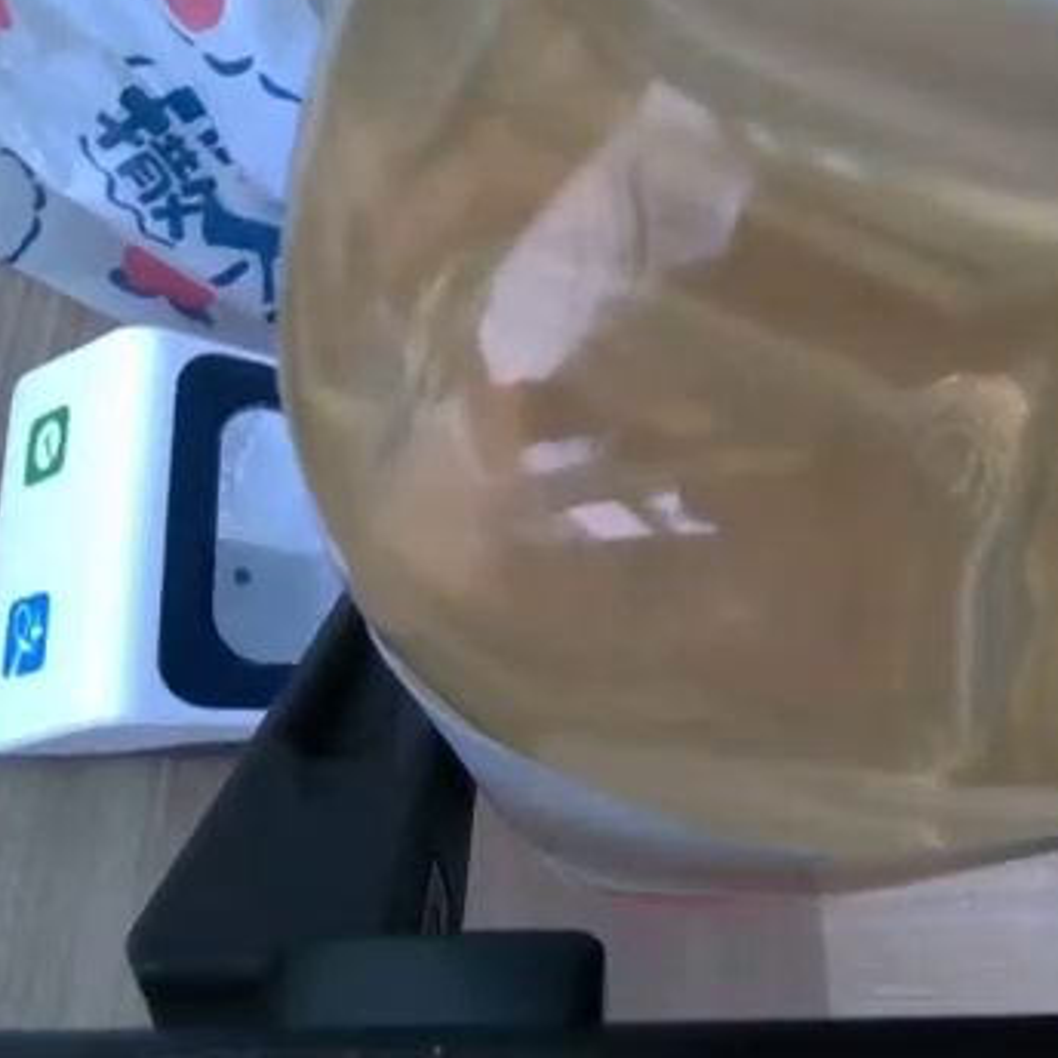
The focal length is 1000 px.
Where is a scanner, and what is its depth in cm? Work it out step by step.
Pixel: (109, 579)
Endpoints: (141, 752), (192, 337)
Apparent size = sqrt((192 - 141)^2 + (752 - 337)^2) = 418 px
True size: about 9.4 cm
Depth = focal length * true size / apparent size = 1000 * 9.4 / 418 = 22.5 cm
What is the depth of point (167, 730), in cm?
20.7
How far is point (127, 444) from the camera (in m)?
0.22
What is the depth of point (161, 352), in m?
0.23
